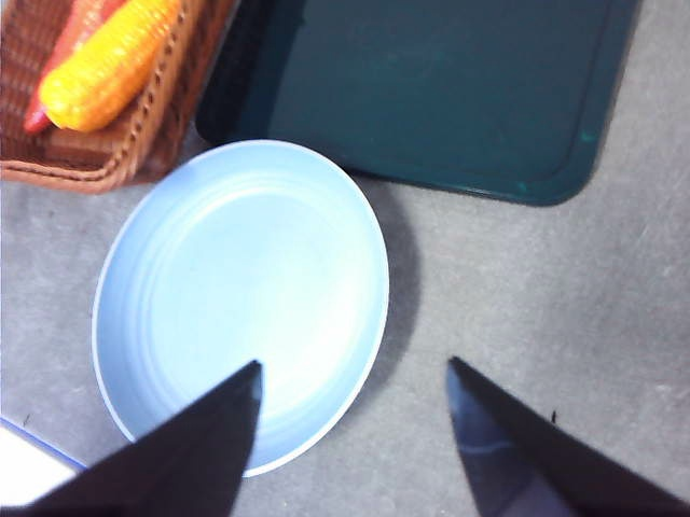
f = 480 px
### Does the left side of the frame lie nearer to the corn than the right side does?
yes

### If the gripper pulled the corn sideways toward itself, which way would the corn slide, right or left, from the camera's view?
right

